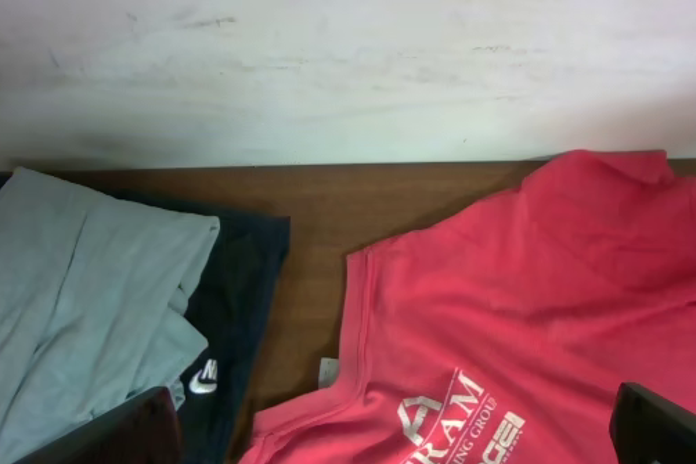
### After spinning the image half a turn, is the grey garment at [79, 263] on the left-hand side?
No

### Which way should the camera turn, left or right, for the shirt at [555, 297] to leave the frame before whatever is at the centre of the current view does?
Left

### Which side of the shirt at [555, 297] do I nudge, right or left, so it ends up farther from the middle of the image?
Left

